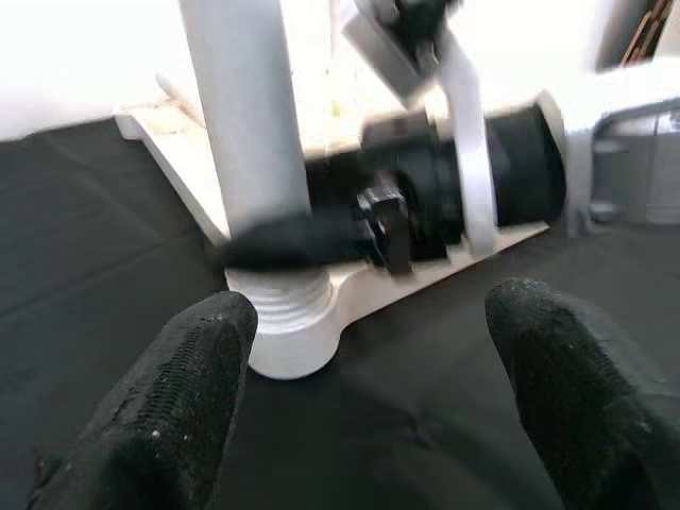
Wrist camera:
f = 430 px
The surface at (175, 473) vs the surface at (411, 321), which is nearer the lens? The surface at (175, 473).
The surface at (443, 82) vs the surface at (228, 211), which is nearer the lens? The surface at (443, 82).
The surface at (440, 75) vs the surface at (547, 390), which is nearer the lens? The surface at (547, 390).
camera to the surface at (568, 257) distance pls About 31.3 cm.
